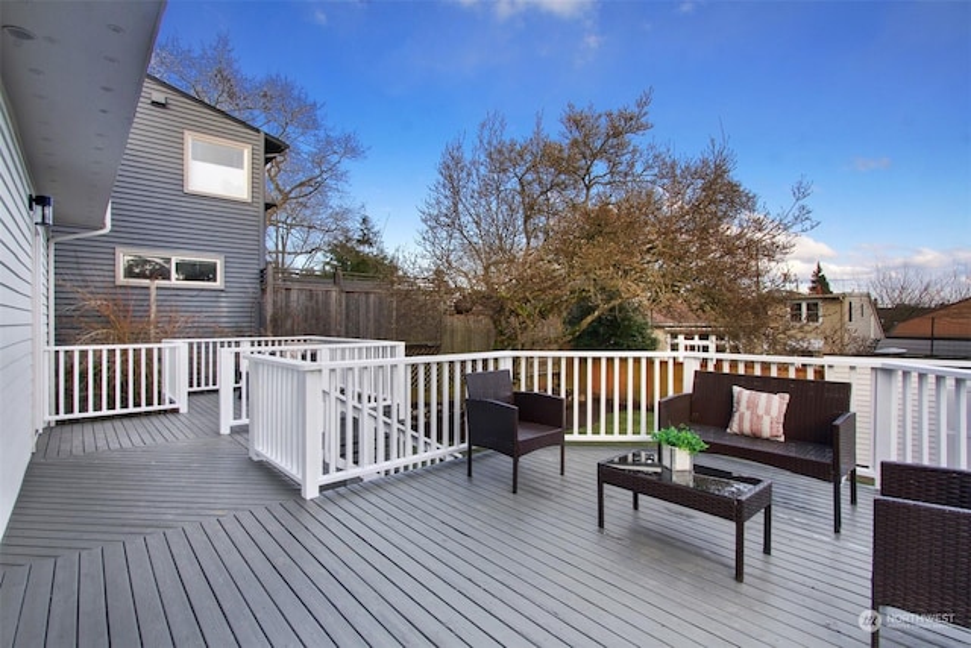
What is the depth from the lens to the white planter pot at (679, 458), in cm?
265.6
